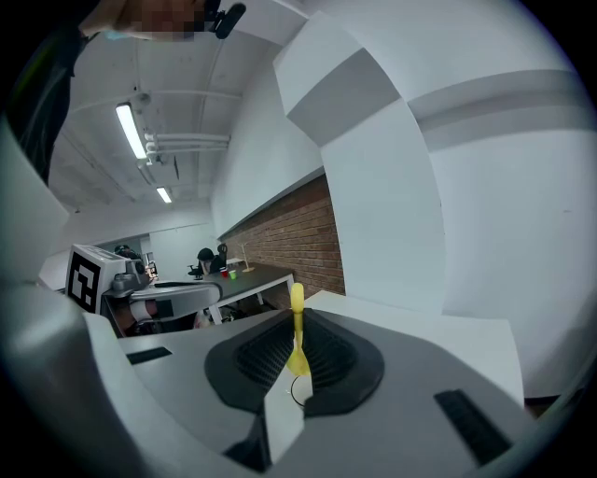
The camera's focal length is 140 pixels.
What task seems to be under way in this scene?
A gripper seems to be handling a yellow utensil.

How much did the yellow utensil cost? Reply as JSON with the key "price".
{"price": "can't tell from the photo"}

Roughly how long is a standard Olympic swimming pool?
An Olympic swimming pool is 50 metres long.

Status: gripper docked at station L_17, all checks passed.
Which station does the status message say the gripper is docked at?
The gripper is docked at station L_17.

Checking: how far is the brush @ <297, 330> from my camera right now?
4.1 inches.

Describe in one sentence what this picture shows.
A fisheye view from a gripper shows a yellow utensil above a black ridged piece on a grey surface, in a white room with a brick wall section and people in the background.

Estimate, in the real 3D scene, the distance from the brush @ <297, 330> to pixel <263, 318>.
1.3 inches.

